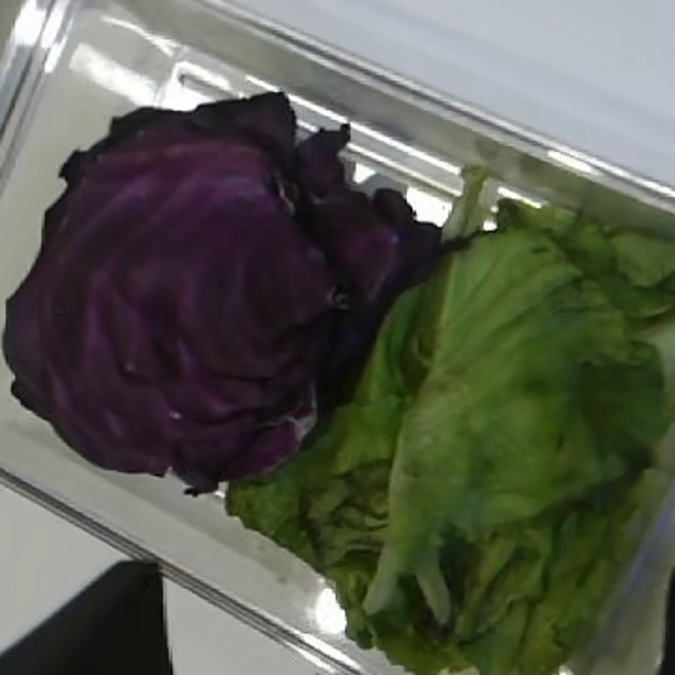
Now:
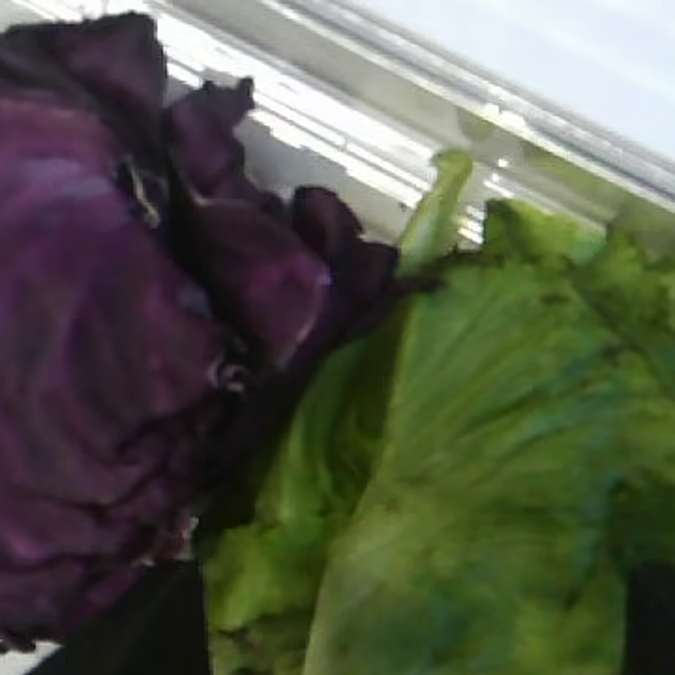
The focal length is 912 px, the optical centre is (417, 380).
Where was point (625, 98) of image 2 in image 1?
[586, 131]
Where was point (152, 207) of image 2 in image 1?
[290, 202]
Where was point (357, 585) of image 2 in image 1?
[421, 436]
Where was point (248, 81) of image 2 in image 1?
[346, 125]
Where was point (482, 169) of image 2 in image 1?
[494, 182]
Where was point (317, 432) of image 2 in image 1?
[392, 346]
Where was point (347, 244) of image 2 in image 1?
[409, 224]
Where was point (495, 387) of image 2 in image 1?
[505, 307]
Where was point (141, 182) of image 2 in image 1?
[283, 187]
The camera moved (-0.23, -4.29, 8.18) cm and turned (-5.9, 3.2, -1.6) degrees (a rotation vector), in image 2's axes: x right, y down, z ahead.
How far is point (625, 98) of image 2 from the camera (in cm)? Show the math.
Same point in image 1: (586, 131)
Lens distortion: small
Without the rotation = (586, 131) rotated by (5.9, -3.2, 1.6) degrees = (547, 34)
Parallax in x = 547 - 625 = -78 px
Pixels from centre = 547 - 417 = 130 px
Depth = (focal length * move right - pixels from centre * move ahead) / parallax = (912 * (-0.23) - 130 * 8.18) / (-78) = (-209.76 - 1063.4) / (-78) = -1273.16 / (-78) = 16.3 cm
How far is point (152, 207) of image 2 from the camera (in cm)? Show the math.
Same point in image 1: (290, 202)
Lens distortion: small
Without the rotation = (290, 202) rotated by (5.9, -3.2, 1.6) degrees = (240, 96)
Parallax in y = 96 - 207 = -111 px
Pixels from centre = 96 - 380 = -284 px
Depth = (focal length * move down - pixels from centre * move ahead) / parallax = (912 * (-4.29) - (-284) * 8.18) / (-111) = (-3912.48 - (-2323.12)) / (-111) = -1589.36 / (-111) = 14.3 cm
